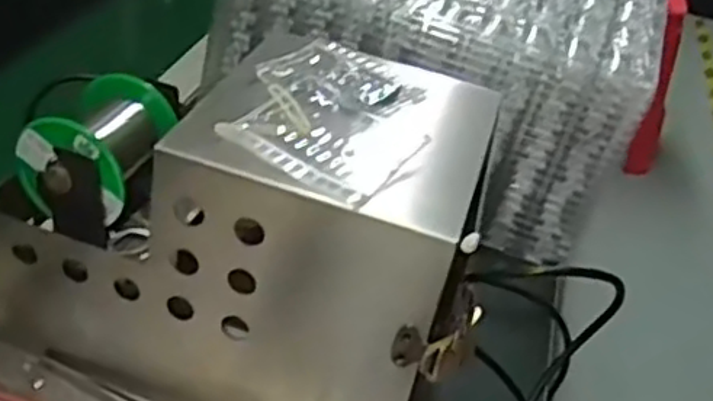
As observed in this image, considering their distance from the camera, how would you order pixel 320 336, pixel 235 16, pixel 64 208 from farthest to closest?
1. pixel 235 16
2. pixel 320 336
3. pixel 64 208

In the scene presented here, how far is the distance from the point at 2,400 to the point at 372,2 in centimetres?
36.7

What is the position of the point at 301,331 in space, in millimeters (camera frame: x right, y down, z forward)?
(-38, 90, 583)

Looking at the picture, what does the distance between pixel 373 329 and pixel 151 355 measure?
176 mm

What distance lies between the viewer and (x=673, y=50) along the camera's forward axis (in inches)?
83.94

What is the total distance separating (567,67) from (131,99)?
0.300 m

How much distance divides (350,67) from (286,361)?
221mm

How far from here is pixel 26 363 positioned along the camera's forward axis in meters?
0.477

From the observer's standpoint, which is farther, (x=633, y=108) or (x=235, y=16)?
(x=235, y=16)

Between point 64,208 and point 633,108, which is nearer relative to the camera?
point 64,208

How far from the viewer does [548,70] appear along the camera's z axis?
0.601 metres

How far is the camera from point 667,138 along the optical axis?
2.291m

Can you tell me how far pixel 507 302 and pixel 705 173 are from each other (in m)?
1.840

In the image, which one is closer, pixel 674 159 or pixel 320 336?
pixel 320 336

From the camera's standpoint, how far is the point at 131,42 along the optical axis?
1.634 m

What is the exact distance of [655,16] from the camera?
2.288 feet

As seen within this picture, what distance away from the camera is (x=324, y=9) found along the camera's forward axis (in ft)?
2.075

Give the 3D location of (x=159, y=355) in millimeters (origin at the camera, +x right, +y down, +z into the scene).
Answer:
(-106, 83, 452)

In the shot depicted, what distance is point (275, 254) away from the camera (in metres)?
0.567

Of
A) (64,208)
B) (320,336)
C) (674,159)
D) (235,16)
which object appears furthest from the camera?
(674,159)

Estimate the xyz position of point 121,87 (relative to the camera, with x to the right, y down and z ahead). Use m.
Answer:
(-0.136, -0.065, 0.487)

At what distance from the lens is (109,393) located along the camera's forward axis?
1.525 ft

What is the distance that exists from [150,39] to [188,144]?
138.2cm
